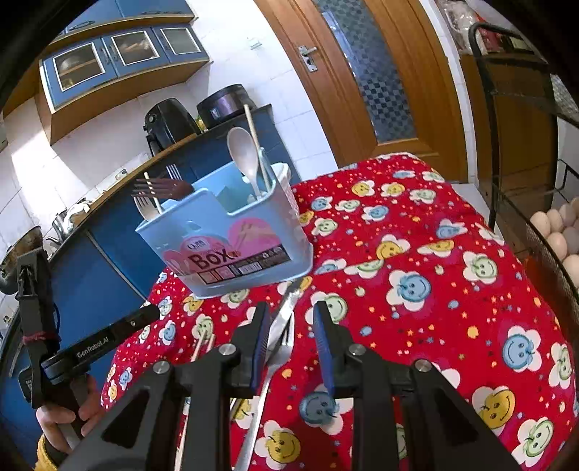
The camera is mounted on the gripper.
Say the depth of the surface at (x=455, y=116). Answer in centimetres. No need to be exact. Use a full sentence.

From the viewpoint of this photo, the surface at (x=455, y=116) is 81 cm away.

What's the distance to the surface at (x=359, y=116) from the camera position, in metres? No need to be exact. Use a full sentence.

The estimated depth of the surface at (x=359, y=116) from the camera is 1.06 m.

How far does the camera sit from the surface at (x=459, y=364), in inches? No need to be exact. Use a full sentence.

The surface at (x=459, y=364) appears at a camera distance of 4 in.

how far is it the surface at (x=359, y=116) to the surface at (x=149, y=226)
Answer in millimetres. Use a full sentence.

A straight line from the surface at (x=359, y=116) to the surface at (x=149, y=226) would be 1259 mm long.

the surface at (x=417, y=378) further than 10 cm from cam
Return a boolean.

False

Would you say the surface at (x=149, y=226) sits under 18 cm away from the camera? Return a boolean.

False

